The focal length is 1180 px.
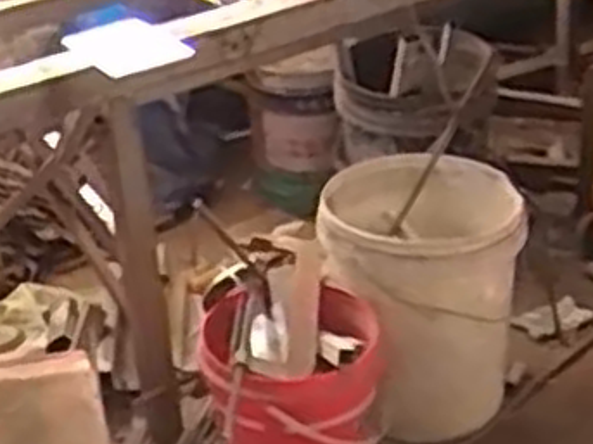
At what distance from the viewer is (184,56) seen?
1.38 metres

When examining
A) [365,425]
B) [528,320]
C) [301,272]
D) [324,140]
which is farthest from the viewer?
[324,140]

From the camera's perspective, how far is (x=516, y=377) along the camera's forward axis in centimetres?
187.8

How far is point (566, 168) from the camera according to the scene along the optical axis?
2.36m

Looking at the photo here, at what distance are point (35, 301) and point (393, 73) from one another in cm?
71.9

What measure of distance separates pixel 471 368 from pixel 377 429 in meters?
0.18

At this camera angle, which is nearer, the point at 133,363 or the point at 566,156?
the point at 133,363

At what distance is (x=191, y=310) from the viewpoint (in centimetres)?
205.4

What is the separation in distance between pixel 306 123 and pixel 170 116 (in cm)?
30.2

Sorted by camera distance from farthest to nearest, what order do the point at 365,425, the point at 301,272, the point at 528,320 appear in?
the point at 528,320
the point at 301,272
the point at 365,425

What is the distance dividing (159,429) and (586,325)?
2.344ft

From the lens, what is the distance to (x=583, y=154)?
7.739 feet

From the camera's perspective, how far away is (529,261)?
6.940ft

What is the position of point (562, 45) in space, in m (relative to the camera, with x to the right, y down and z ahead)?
(0.615, -0.409, 2.778)

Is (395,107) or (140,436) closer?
(140,436)

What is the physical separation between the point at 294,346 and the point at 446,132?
522 mm

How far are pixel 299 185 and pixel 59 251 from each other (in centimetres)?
47.3

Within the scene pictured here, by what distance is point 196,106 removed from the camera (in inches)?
102.37

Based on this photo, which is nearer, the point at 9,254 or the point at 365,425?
the point at 365,425

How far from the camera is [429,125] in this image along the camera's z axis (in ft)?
6.69

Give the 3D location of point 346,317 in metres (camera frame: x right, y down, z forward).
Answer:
(0.070, 0.134, 1.676)

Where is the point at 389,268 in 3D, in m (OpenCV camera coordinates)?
(0.129, 0.065, 1.656)

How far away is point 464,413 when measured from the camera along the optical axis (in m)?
1.74
